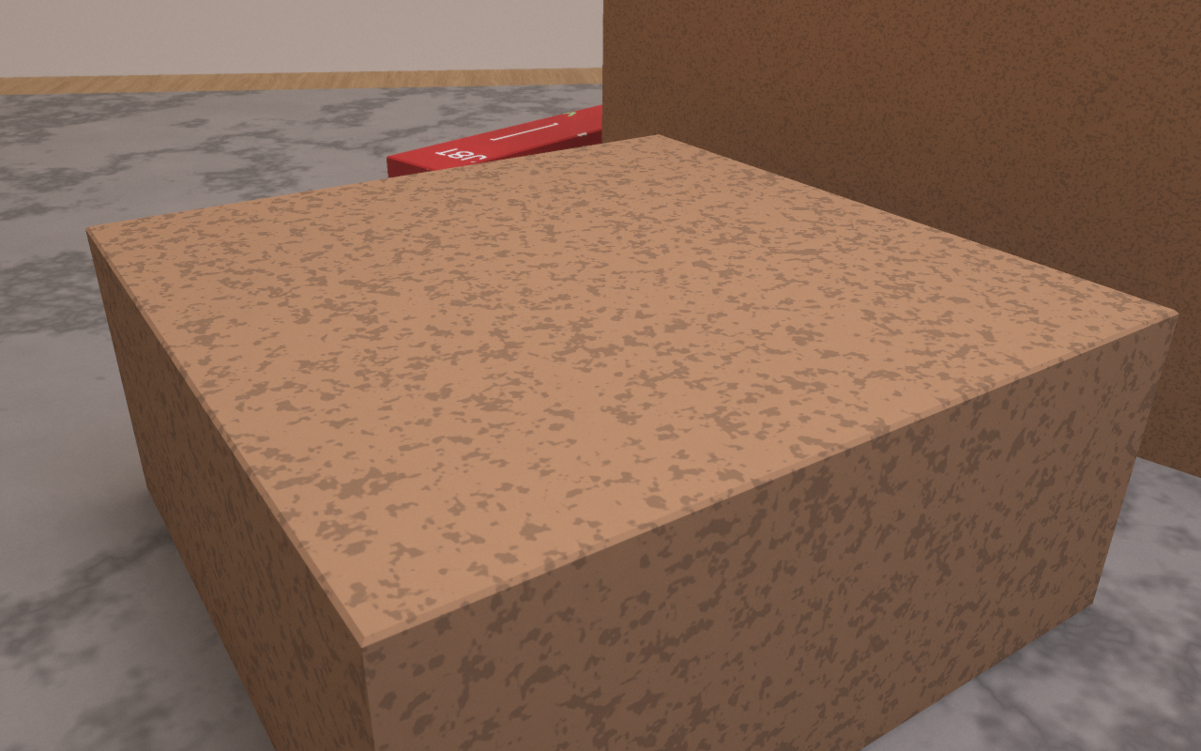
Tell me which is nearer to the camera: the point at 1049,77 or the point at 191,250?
the point at 191,250

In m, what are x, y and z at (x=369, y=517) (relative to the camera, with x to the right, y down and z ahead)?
(-0.034, 0.021, 0.148)

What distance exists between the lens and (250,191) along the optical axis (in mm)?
574

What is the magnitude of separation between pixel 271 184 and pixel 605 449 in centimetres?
48.1

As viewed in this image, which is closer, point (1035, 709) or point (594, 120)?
point (1035, 709)

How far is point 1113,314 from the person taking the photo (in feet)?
0.716

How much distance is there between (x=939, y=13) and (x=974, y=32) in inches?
0.51

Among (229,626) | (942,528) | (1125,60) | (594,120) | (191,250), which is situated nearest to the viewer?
(942,528)

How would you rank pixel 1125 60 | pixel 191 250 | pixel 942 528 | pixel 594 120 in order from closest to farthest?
pixel 942 528 < pixel 191 250 < pixel 1125 60 < pixel 594 120

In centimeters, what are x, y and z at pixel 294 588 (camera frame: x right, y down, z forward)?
(-4.6, 3.2, 15.1)

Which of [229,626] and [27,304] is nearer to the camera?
[229,626]

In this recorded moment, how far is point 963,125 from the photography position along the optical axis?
324mm

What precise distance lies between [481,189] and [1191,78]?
0.666 ft

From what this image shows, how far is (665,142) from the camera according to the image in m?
0.349

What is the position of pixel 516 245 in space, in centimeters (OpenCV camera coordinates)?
(-2.1, -3.3, 25.4)

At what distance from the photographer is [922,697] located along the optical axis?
22.2 centimetres

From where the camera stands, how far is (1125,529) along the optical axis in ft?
0.946

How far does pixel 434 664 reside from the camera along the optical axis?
0.437 feet

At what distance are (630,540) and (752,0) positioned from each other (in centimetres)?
27.0

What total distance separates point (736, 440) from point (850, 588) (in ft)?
0.135

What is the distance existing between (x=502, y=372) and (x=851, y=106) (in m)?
0.211

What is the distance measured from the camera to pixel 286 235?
0.259 meters

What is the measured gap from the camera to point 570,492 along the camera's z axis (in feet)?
0.507
